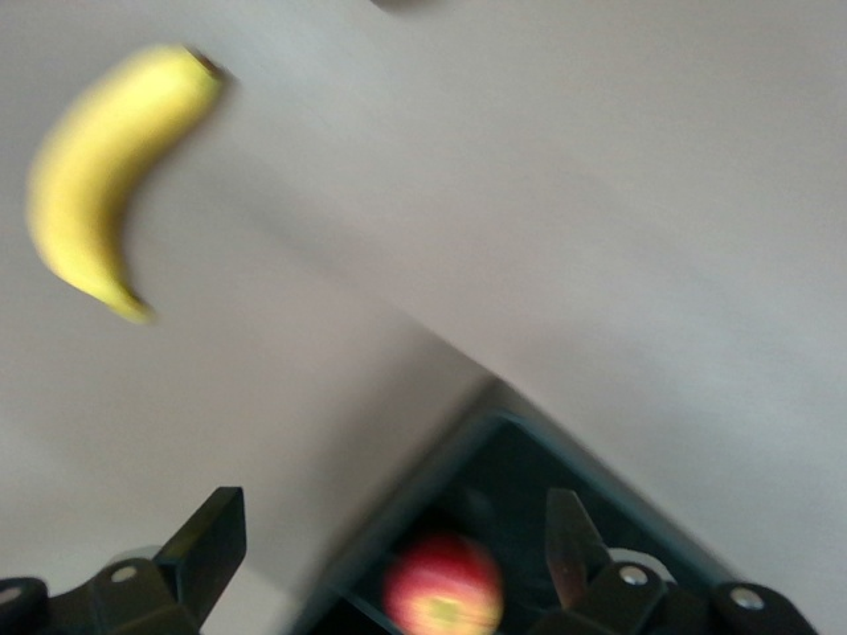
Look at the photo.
1. Trimming a strip off just one side edge, which side, right or left, would you crop to cut out the apple but keep the banana?
right
2. Which direction, left or right, must x grow across the image so that the apple gets a smaller x than the banana?
left
3. Would the banana have a bigger row number than the apple in an image array where row 0 is the top?
no
